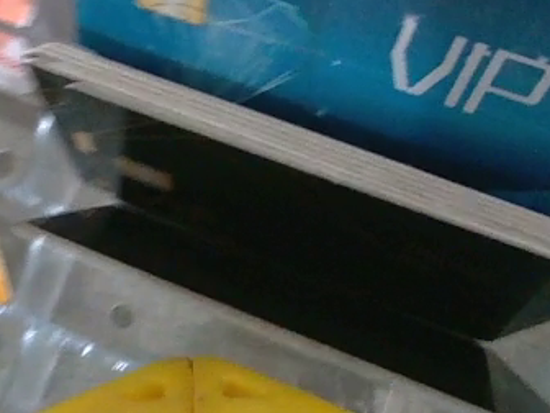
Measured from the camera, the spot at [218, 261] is 0.124 meters away.
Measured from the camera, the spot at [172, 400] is 0.078 meters away.
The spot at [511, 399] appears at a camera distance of 0.111 meters.
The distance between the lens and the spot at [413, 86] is 0.092 meters.
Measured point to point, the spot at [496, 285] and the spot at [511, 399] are 0.020 meters apart.
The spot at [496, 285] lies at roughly 0.105 meters from the camera.
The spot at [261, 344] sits 0.186 meters from the camera.
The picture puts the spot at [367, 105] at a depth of 0.097 meters.
